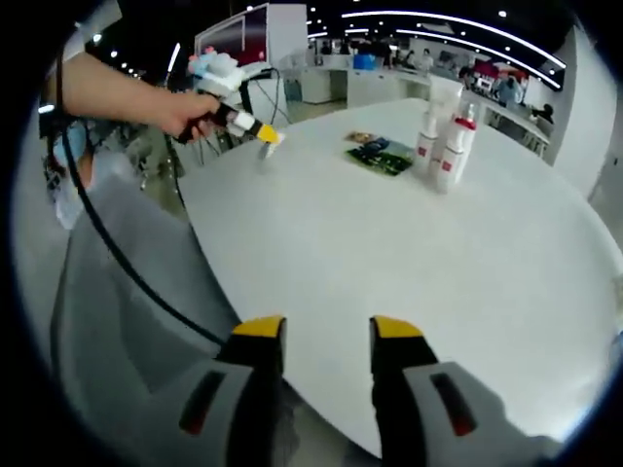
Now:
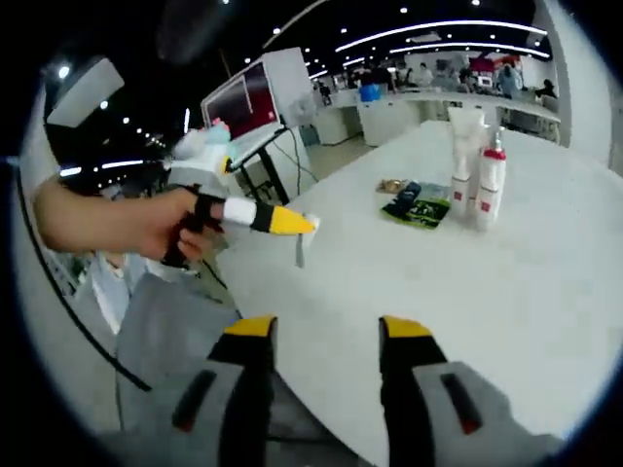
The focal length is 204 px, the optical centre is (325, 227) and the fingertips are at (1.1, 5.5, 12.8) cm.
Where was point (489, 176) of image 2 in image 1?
[455, 139]
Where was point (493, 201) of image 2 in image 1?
[455, 163]
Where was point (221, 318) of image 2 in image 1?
[177, 233]
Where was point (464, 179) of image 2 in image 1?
[431, 137]
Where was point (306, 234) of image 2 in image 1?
[271, 144]
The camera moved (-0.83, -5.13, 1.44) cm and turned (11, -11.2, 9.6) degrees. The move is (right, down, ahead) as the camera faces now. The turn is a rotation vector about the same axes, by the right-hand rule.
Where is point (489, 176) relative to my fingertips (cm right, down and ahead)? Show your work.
Same point in image 1: (455, 139)
Lens distortion: too large to triangulate
Depth by eye ≈ 21.0 cm
Right of the camera ≈ 22.8 cm
Down from the camera ≈ -7.1 cm
From the fingertips = (right, down, depth) − fingertips = (22.8, -7.1, 21.0) − (1.1, 5.5, 12.8) = (21.7, -12.6, 8.2) cm
Is that point where the fingertips would close? no
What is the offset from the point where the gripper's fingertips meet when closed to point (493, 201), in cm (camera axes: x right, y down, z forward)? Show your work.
Same point in image 1: (455, 163)
Lens distortion: too large to triangulate
Depth by eye ≈ 22.1 cm
Right of the camera ≈ 24.4 cm
Down from the camera ≈ -3.7 cm
From the fingertips = (right, down, depth) − fingertips = (24.4, -3.7, 22.1) − (1.1, 5.5, 12.8) = (23.3, -9.2, 9.3) cm
Is that point where the fingertips would close? no
